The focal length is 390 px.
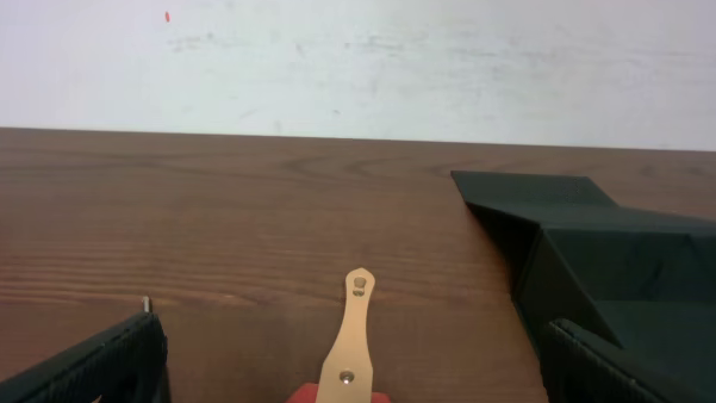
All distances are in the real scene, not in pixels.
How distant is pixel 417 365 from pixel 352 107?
0.401m

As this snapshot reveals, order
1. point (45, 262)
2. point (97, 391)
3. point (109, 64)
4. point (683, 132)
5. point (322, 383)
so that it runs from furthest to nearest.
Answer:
point (683, 132) > point (109, 64) > point (45, 262) > point (322, 383) > point (97, 391)

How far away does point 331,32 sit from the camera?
52.3 centimetres

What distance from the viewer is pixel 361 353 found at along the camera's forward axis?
26.5cm

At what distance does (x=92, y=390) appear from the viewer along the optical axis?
7.0 cm

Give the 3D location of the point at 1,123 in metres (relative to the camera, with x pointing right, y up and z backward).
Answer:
(-0.525, 0.115, -0.561)

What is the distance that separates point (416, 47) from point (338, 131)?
16.6 cm

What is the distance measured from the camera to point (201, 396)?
0.811 feet

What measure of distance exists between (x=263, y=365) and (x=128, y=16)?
48.3cm

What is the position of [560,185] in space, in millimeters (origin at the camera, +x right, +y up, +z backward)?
(275, 22, -525)

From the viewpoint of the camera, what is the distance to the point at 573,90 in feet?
1.940

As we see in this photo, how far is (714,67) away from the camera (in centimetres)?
59.1

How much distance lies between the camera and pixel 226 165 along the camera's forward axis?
513 millimetres

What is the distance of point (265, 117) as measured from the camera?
578 millimetres

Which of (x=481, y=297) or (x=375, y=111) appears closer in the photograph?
(x=481, y=297)

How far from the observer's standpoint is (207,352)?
274 mm

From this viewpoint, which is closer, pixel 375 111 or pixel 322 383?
pixel 322 383

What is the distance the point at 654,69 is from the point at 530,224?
0.466 metres

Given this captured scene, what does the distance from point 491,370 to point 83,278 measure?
338 mm

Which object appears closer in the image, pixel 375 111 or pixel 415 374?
pixel 415 374

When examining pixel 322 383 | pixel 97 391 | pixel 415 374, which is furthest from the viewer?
pixel 415 374

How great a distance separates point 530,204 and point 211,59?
462 millimetres

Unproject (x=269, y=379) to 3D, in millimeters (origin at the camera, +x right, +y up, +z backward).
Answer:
(-60, -121, -261)
